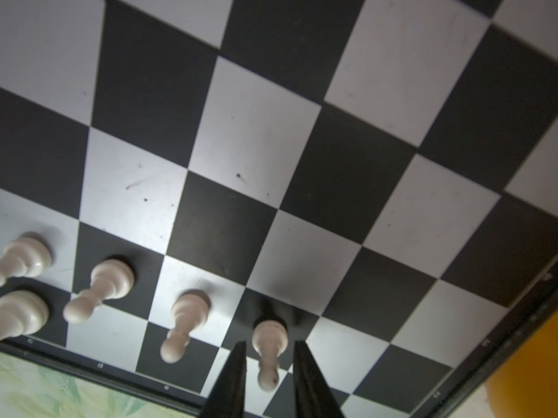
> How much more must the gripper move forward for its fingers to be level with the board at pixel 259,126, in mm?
22 millimeters.
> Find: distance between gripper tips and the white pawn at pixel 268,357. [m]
0.003 meters.
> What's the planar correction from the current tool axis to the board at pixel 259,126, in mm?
2 millimeters left and 79 millimeters up.
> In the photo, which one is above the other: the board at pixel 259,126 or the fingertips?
The board at pixel 259,126.
